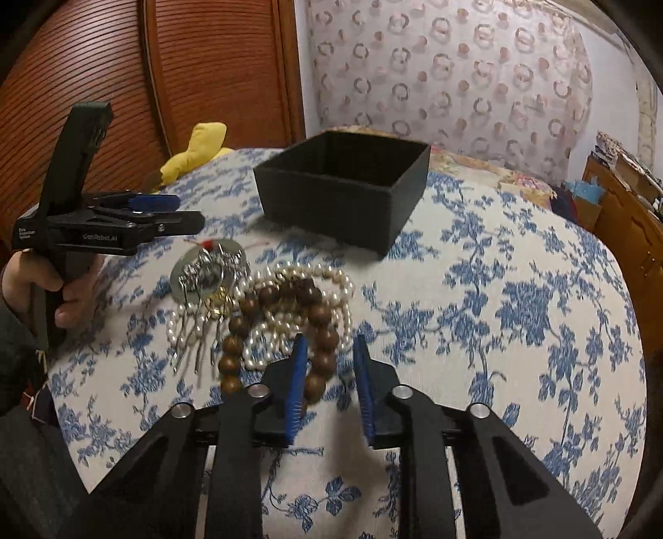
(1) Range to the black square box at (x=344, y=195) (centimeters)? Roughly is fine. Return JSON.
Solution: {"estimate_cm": 17}
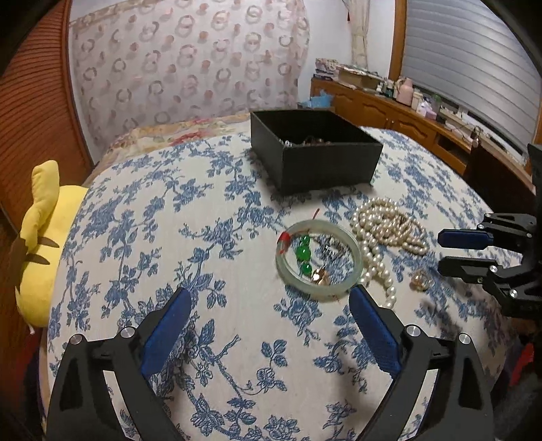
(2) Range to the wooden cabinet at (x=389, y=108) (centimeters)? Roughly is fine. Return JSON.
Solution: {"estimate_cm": 116}
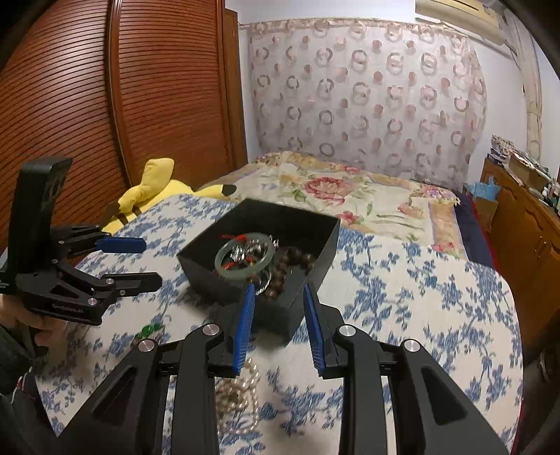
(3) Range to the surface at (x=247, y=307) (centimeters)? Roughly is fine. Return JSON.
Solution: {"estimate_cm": 9}
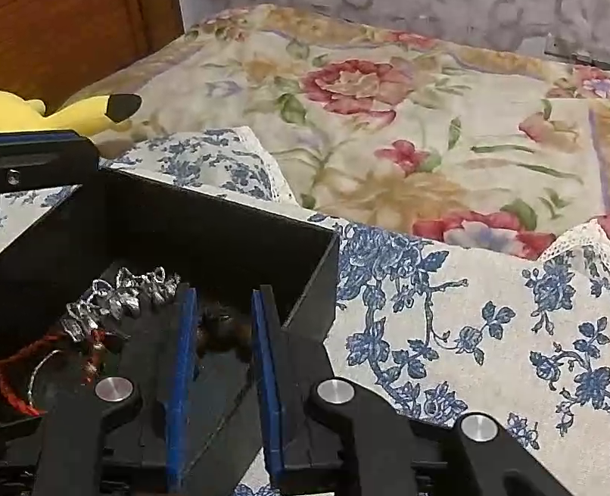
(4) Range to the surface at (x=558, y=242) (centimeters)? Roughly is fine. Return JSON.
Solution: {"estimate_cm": 57}
